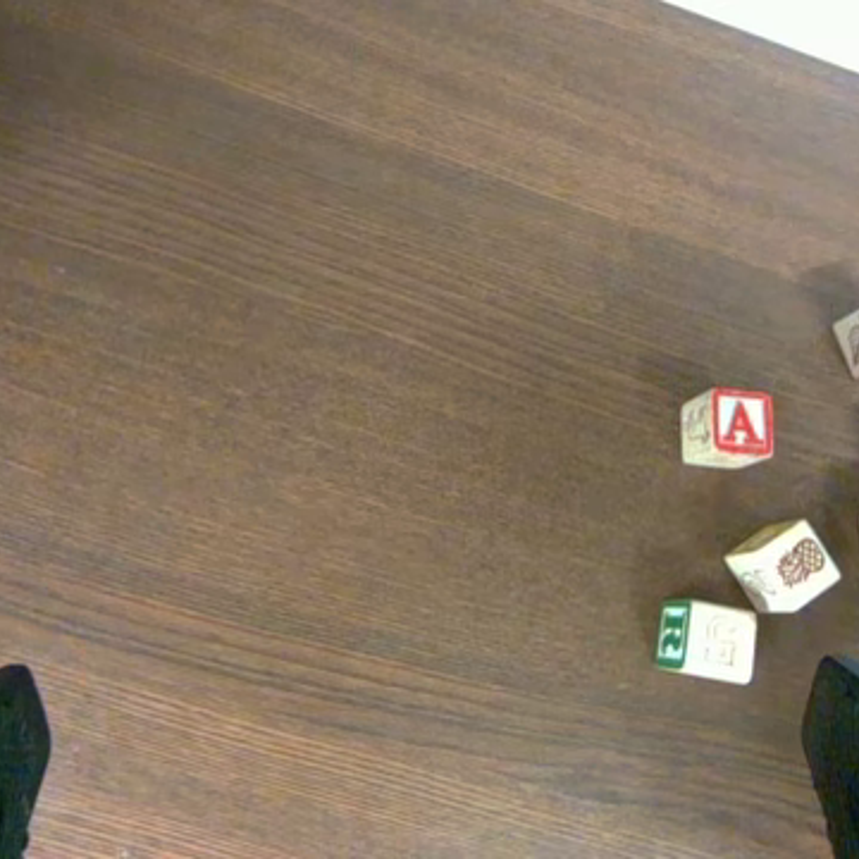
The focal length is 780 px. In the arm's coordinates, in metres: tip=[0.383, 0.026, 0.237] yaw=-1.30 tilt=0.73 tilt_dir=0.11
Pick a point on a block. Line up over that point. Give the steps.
Block: pixel (728, 425)
Where the gripper would land: (343, 660)
Gap right in the picture: about 0.170 m
Gap up in the picture: about 0.105 m
Picture right, in the arm's axes = (cos(yaw), sin(yaw)) = (cos(-1.30), sin(-1.30)) = (0.267, -0.964)
Picture up, in the arm's axes = (-sin(yaw), cos(yaw)) = (0.964, 0.267)
Move = gap right * picture right + gap up * picture up = 0.170 * (0.267, -0.964) + 0.105 * (0.964, 0.267) = (0.147, -0.136) m
Goal = tip + move = (0.383, 0.026) + (0.147, -0.136) = (0.530, -0.110) m
Length of the move = sqrt(0.147^2 + (-0.136)^2) = 0.200 m
Lined up already (within 0.02 m)? 0.200 >= 0.02, so no
